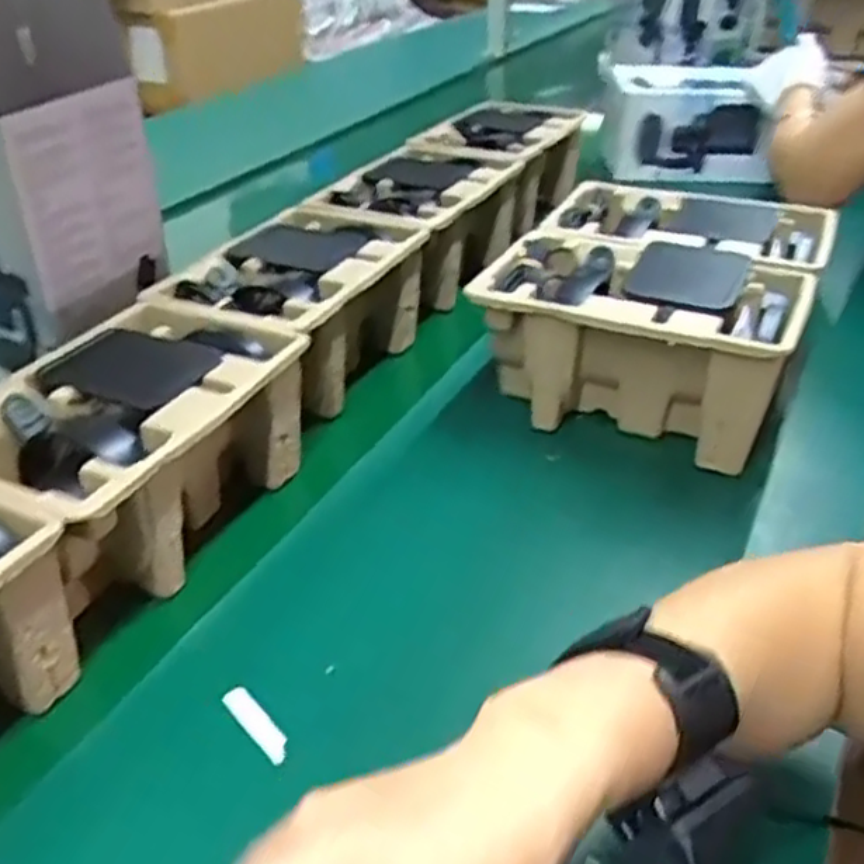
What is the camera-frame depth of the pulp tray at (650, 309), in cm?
73.3
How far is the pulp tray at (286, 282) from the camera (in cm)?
76.7
